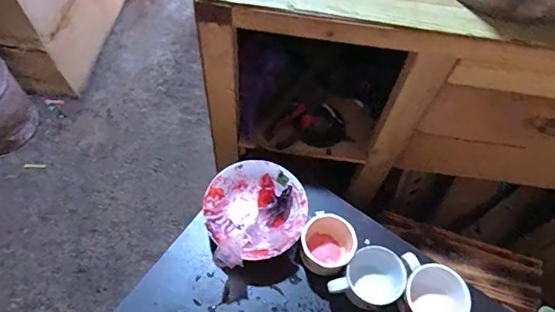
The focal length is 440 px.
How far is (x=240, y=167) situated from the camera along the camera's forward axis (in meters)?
0.69

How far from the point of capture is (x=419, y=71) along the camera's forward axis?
59.2 centimetres

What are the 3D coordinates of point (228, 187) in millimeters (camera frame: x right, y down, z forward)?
(-78, 50, 692)

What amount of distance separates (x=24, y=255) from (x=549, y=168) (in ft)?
4.77

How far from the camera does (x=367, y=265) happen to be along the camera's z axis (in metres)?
0.67

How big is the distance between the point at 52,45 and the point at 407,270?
4.579 ft

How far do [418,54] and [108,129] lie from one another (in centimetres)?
127.7

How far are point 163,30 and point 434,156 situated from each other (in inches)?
52.61

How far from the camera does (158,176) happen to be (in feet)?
4.94

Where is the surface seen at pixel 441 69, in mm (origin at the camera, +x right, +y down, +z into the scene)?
(217, -115, 586)

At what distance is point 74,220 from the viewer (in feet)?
4.71

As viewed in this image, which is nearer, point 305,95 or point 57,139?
point 305,95

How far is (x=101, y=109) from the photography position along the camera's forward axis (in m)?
1.60

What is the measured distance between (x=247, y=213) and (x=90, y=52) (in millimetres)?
1290

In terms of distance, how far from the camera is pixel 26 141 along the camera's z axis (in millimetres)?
1540

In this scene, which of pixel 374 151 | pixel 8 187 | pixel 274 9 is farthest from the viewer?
pixel 8 187

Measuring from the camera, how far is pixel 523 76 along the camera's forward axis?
59.3cm

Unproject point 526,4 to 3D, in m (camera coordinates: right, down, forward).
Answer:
(0.296, -0.179, 0.525)

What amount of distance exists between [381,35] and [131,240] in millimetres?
1127

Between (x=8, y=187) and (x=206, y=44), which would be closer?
(x=206, y=44)

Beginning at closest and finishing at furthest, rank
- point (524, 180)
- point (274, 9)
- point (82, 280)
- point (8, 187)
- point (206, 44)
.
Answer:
1. point (274, 9)
2. point (206, 44)
3. point (524, 180)
4. point (82, 280)
5. point (8, 187)

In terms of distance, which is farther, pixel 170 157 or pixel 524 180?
pixel 170 157

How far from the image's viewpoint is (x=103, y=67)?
169.7cm
